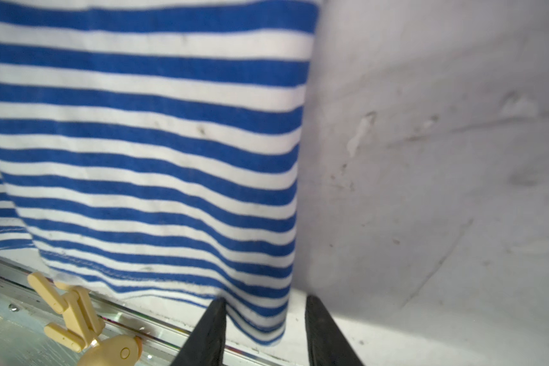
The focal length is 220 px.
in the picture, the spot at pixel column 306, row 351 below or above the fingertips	Below.
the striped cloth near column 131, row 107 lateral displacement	Left by 3.4 cm.
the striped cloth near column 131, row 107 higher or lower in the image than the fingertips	Higher.
